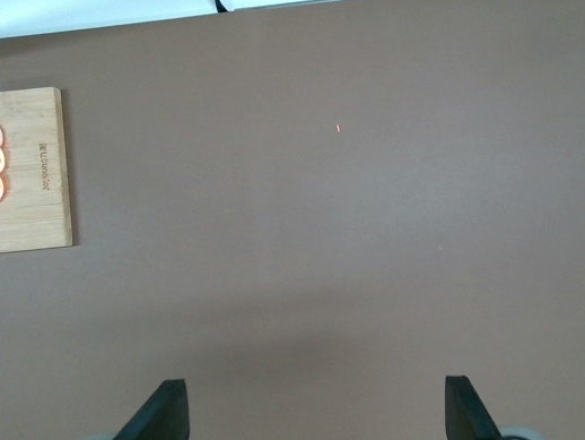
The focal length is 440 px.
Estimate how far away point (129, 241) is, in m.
0.654
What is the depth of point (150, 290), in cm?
65.2
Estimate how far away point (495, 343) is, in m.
0.636
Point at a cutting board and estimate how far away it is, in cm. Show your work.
Position in the image: (25, 192)
Edges: (14, 91), (27, 249)
Span in pixels = √((27 − 14)² + (249 − 91)²) = 159 px
Physical span ≈ 23.6 cm
Depth = focal length × physical span / span in pixels = 440 × 23.6 / 159 = 65.3 cm
